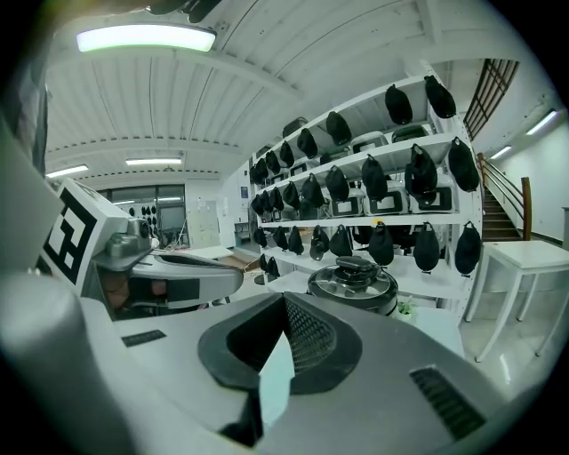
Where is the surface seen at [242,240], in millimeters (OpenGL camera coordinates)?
(-1474, -504, -4817)

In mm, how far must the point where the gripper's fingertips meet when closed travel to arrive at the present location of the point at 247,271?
2855

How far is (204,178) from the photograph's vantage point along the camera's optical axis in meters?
3.92

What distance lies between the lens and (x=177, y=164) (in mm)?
2995

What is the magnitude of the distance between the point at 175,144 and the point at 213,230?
8.511 feet

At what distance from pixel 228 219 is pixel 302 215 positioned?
3610mm

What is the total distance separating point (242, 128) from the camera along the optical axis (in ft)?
7.11

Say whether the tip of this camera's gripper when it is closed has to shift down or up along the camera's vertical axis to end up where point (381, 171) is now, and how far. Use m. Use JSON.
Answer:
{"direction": "up", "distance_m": 0.349}

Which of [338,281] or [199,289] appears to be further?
[338,281]

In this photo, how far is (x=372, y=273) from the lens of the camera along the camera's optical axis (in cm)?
30.8

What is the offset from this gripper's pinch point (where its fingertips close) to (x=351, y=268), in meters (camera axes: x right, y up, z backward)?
(0.183, -0.054, -0.204)

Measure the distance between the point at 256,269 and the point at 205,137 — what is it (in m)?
2.97

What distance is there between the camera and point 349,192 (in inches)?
38.99

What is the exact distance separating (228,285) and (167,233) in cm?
483.4

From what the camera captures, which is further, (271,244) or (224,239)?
(224,239)

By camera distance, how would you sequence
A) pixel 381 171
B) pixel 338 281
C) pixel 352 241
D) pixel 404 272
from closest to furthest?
1. pixel 338 281
2. pixel 381 171
3. pixel 404 272
4. pixel 352 241

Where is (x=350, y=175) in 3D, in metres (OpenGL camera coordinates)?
(0.651, 0.489, -1.153)

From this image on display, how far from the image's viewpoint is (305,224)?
1139mm

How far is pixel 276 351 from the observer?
1.094ft

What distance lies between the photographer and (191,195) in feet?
12.11

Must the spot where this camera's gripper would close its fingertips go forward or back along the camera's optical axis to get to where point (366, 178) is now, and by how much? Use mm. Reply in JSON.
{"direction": "forward", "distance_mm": 538}

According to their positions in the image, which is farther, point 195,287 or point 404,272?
point 404,272

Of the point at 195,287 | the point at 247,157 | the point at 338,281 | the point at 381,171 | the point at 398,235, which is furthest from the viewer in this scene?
the point at 247,157

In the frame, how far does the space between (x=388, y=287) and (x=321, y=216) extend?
0.98 m

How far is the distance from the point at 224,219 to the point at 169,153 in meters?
2.52

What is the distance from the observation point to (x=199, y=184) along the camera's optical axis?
3.84 metres

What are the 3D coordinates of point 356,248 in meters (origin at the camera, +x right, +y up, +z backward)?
(1.367, -0.398, -2.260)
